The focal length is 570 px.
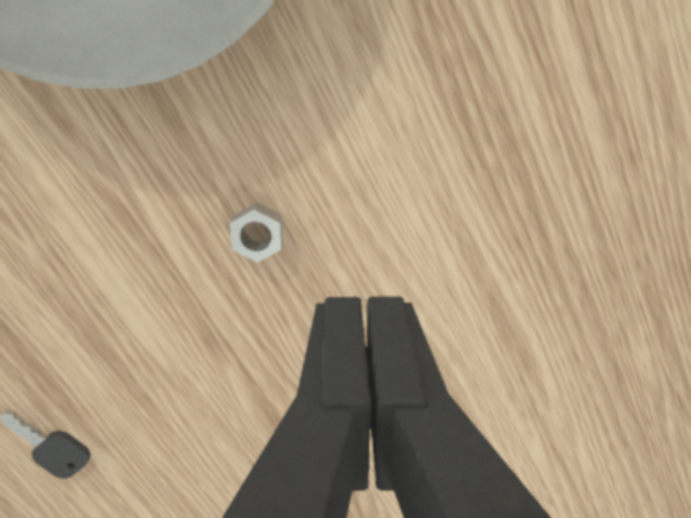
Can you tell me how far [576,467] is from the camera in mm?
283

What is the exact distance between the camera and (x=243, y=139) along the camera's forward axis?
216mm

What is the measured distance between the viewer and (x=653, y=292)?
0.802ft

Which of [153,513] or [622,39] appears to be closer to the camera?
[622,39]

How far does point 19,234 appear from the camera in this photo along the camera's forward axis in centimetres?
23.0

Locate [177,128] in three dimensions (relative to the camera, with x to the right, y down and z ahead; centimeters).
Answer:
(-6.4, -4.9, 21.4)

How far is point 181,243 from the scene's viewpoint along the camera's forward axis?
0.764ft

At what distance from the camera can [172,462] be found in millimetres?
278

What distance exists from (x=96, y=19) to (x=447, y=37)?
0.120m

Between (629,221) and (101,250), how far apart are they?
0.217 m

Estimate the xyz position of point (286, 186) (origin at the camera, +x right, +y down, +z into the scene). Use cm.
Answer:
(-2.3, -2.9, 22.4)

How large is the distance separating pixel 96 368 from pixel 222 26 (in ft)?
0.538

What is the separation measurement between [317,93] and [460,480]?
6.74 inches

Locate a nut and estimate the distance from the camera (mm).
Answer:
(250, 244), 228 mm

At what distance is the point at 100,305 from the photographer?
0.799 feet

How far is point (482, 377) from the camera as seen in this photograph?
10.27 inches

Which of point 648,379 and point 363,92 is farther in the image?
point 648,379

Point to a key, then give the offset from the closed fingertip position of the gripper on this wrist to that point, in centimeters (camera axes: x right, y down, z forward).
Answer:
(50, 448), offset (-14.4, 7.6, 16.3)

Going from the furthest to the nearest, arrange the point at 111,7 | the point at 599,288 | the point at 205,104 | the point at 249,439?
the point at 249,439 > the point at 599,288 > the point at 205,104 > the point at 111,7
